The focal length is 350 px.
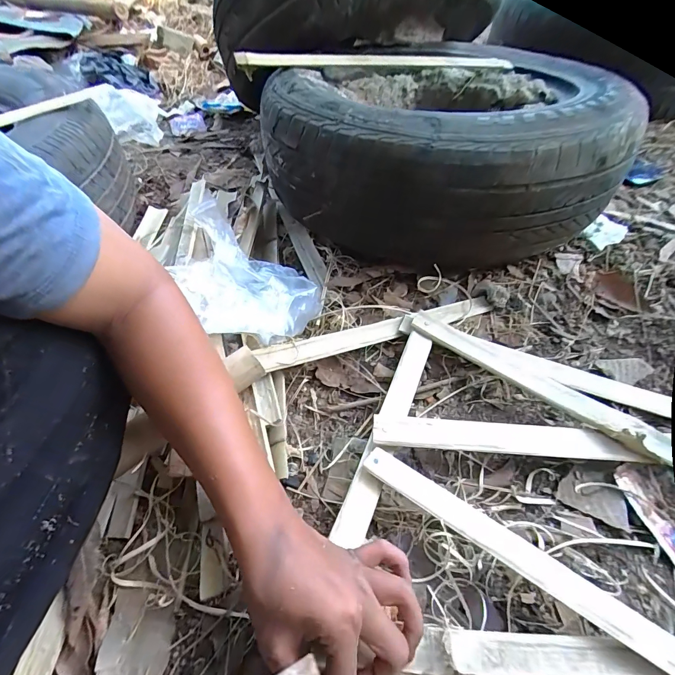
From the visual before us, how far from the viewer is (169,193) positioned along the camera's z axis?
718mm

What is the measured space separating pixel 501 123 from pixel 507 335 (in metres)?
0.26

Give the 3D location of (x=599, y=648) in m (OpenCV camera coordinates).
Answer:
(0.190, 0.225, 0.256)

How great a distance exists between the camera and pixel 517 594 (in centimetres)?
29.8

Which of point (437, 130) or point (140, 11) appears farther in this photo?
point (140, 11)

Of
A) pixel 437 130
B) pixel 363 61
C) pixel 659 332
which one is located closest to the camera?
pixel 437 130

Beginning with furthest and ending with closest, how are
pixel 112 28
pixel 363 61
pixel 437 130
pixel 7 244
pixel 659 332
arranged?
1. pixel 112 28
2. pixel 363 61
3. pixel 659 332
4. pixel 437 130
5. pixel 7 244

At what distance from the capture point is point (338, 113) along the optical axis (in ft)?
1.43

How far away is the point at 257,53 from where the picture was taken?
0.56 meters

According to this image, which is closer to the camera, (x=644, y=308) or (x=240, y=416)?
(x=240, y=416)

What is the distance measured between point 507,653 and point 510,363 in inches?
10.25

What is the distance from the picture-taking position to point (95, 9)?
1245 millimetres

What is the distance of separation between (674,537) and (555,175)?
1.251ft

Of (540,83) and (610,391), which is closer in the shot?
(610,391)

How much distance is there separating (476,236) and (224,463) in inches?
16.20

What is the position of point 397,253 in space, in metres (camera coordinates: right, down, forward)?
(0.088, -0.122, 0.516)

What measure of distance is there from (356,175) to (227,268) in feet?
0.64

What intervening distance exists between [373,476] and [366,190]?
0.34m

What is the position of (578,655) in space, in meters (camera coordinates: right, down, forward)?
(0.173, 0.228, 0.254)

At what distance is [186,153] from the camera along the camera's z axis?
0.84 meters

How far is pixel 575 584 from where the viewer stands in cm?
26.8

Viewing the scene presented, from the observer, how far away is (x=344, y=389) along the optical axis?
1.390 feet

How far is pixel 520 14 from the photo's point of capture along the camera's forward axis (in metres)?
0.87
